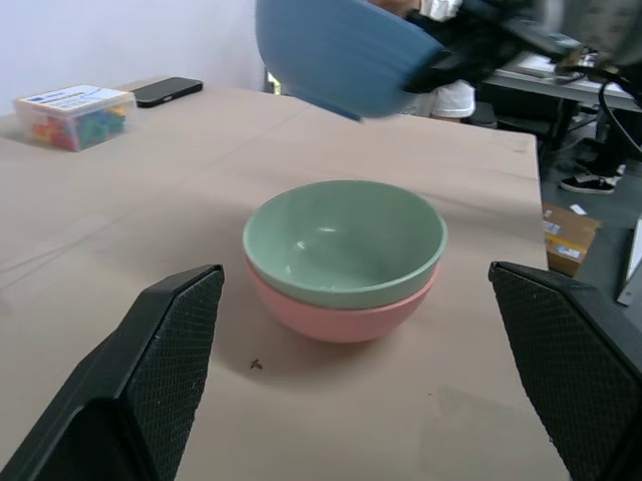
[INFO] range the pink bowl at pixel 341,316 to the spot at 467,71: 18.9 cm
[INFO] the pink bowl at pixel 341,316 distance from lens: 22.7 cm
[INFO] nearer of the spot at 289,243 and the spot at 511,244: The spot at 289,243
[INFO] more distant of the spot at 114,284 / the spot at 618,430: The spot at 114,284
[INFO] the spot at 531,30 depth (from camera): 25.8 cm
